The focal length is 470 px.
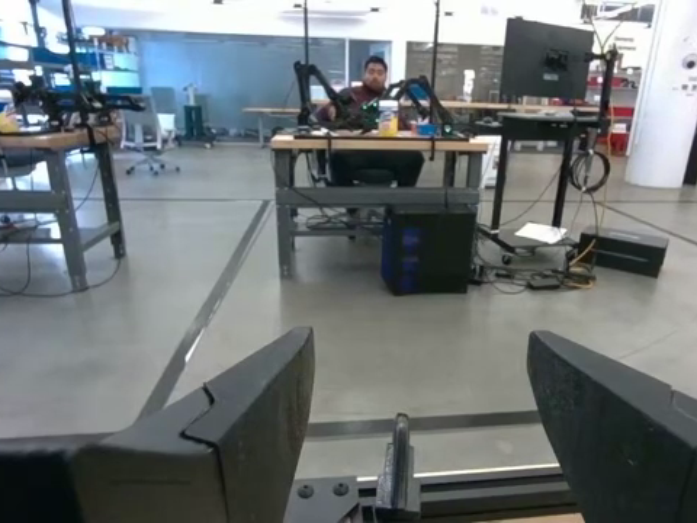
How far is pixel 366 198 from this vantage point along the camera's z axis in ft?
7.467

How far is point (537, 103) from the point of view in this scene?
121.43 inches

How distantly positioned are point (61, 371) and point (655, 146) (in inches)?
175.76

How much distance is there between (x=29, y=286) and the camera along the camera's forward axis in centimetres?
236.9

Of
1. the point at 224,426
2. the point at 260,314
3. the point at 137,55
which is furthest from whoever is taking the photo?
the point at 137,55

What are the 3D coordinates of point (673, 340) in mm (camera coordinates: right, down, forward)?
(1298, 317, 1778)

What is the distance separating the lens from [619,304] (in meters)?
2.094

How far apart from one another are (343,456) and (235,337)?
30.09 inches

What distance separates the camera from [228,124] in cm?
504.6

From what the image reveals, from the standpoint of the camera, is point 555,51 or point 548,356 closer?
point 548,356

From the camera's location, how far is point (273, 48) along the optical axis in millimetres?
4789

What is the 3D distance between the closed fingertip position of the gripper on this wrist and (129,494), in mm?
76

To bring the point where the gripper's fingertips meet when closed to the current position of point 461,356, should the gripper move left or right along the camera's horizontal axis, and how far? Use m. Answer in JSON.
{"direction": "right", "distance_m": 0.406}

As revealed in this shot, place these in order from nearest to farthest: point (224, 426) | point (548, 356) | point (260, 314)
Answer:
point (224, 426)
point (548, 356)
point (260, 314)

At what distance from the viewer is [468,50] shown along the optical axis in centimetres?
385.6

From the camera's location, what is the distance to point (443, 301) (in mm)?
2184

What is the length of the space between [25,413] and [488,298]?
1.822 meters

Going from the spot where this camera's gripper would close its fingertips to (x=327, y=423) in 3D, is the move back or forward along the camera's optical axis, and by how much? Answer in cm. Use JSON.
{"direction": "forward", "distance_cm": 130.5}

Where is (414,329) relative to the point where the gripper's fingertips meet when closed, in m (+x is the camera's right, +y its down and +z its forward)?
(0.261, 0.262, 1.841)

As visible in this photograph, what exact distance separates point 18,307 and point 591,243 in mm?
2858

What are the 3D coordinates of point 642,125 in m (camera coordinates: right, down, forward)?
(2.538, -1.172, 3.877)

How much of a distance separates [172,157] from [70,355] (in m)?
3.999

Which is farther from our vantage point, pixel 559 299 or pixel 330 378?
pixel 559 299

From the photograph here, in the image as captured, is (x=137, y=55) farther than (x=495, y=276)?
Yes

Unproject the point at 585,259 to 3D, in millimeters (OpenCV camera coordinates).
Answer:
(1338, -12, 2555)

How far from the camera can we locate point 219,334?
6.229 ft

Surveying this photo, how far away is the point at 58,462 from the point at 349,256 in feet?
8.844
